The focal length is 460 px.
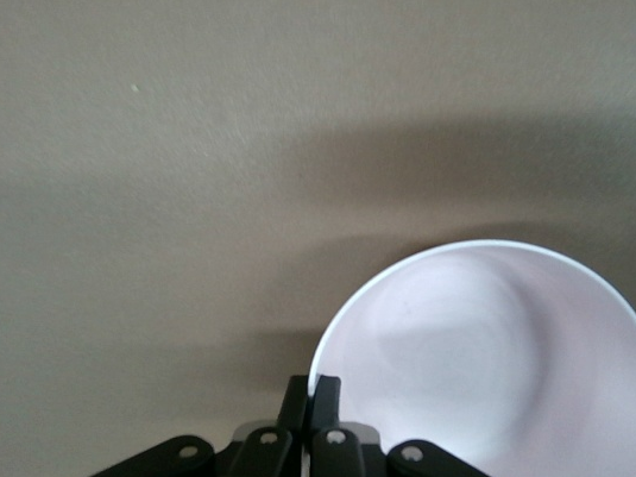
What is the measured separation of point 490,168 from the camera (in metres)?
0.172

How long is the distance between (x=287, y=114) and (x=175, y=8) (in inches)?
2.20

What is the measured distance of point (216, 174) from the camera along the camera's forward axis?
0.604 ft

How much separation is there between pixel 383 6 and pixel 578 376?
0.520 ft

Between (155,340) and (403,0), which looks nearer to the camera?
(403,0)

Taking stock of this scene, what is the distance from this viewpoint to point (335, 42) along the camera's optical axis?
0.557ft

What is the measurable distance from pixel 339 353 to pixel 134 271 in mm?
92

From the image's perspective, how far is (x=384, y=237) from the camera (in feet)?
0.595

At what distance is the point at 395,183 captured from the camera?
6.97 inches

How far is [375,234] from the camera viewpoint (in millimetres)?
182

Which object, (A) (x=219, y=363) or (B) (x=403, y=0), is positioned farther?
(A) (x=219, y=363)

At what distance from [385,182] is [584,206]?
0.077m

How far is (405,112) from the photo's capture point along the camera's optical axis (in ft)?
0.563

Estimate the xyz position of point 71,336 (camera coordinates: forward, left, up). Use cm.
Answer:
(20.5, 10.7, -4.3)

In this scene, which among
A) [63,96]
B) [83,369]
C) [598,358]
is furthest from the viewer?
[83,369]

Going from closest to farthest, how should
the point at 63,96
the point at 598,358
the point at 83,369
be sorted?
the point at 598,358 < the point at 63,96 < the point at 83,369

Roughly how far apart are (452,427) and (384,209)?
104 millimetres

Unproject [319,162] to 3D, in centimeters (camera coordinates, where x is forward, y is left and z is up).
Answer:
(17.9, -0.1, 2.9)

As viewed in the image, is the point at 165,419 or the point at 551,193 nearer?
the point at 551,193

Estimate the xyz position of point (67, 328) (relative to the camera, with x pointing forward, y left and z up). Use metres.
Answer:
(0.204, 0.109, -0.039)

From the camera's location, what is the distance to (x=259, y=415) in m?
0.202

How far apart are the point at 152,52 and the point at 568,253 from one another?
0.583 feet

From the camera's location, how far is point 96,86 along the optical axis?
18.3 cm
